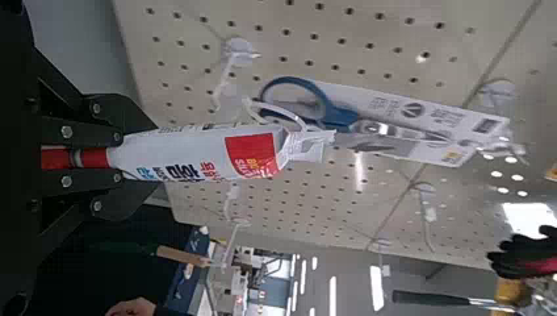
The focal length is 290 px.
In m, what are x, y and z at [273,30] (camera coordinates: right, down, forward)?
(-0.007, -0.134, 0.293)

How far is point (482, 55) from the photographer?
0.929 ft

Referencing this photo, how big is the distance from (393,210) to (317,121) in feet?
0.98

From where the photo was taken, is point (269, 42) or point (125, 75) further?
point (125, 75)

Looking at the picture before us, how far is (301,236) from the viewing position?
1.885 feet

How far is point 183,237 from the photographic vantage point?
162.1 centimetres

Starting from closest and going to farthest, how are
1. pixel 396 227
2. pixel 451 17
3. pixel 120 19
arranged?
pixel 451 17
pixel 120 19
pixel 396 227

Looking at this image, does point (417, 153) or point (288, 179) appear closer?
point (417, 153)

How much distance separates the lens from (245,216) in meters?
0.55

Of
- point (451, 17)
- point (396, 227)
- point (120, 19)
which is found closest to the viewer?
point (451, 17)

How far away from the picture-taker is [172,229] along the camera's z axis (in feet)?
5.32

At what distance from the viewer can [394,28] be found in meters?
0.28

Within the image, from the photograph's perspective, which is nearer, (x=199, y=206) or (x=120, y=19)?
(x=120, y=19)

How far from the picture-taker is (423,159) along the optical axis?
283mm

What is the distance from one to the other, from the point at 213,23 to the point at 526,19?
29.5cm

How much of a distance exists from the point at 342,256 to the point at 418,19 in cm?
258.8

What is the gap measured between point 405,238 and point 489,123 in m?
0.36

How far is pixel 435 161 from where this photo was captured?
0.28 m

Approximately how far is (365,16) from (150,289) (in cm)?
154.9

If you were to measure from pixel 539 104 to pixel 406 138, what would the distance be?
0.18 metres

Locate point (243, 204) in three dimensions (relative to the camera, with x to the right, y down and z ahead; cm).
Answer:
(-6.7, 7.9, 51.9)

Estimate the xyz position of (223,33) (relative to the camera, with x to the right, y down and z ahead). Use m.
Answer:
(-0.060, -0.136, 0.302)

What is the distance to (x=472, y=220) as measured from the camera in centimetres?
47.3
